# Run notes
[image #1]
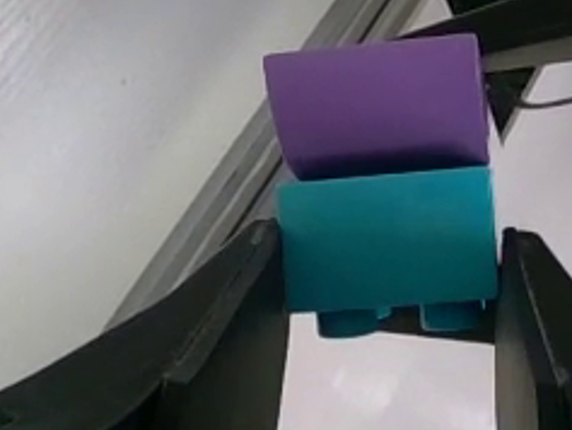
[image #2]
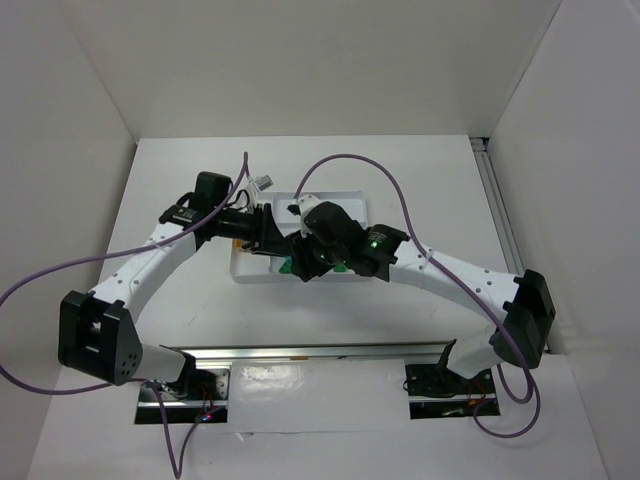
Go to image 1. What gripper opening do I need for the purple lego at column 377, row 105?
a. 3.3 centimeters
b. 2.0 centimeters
b

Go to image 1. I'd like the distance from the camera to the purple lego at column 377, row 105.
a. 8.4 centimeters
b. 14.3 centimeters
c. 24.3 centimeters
b

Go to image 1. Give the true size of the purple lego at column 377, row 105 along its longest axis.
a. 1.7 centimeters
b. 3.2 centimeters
b

